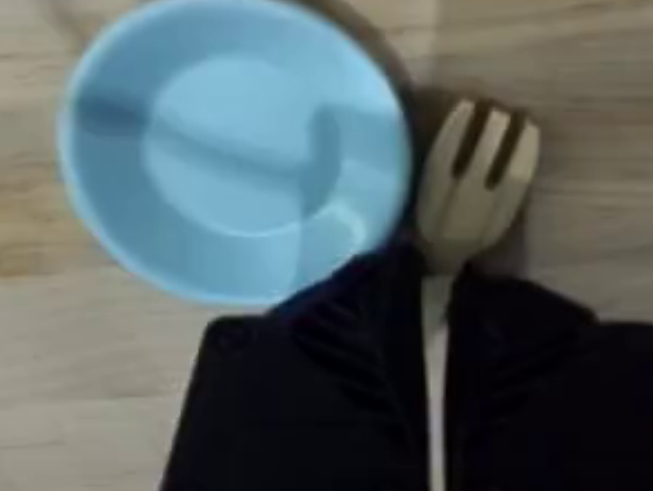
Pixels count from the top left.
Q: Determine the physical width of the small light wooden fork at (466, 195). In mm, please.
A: Approx. 26 mm
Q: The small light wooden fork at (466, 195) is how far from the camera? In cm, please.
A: Approx. 20.1 cm
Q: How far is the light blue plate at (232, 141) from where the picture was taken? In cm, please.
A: Approx. 19.1 cm
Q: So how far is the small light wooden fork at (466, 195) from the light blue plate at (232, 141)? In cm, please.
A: Approx. 5.7 cm
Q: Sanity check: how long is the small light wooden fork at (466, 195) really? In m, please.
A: Approx. 0.044 m
